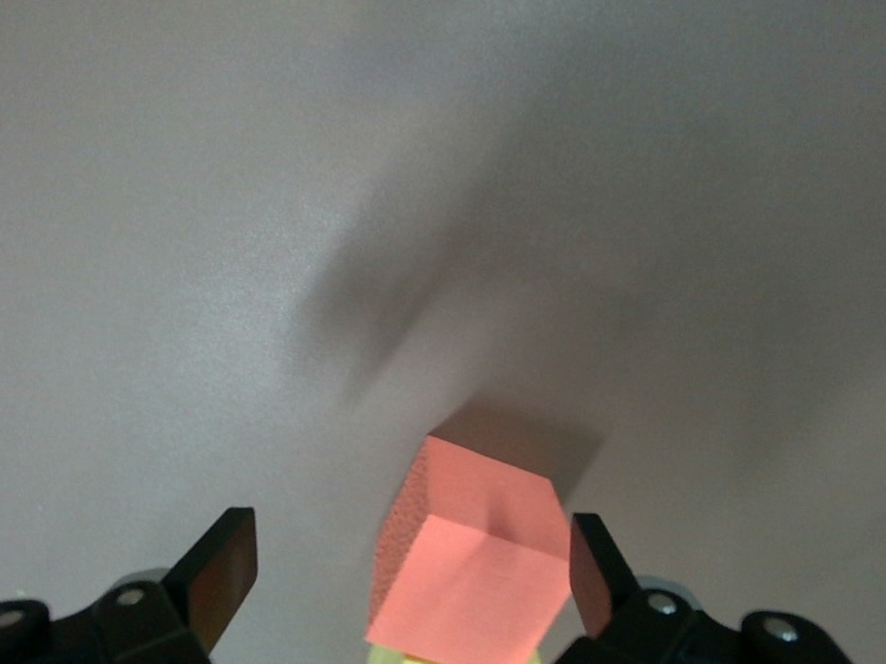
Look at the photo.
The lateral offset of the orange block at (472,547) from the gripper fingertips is 19 mm right.
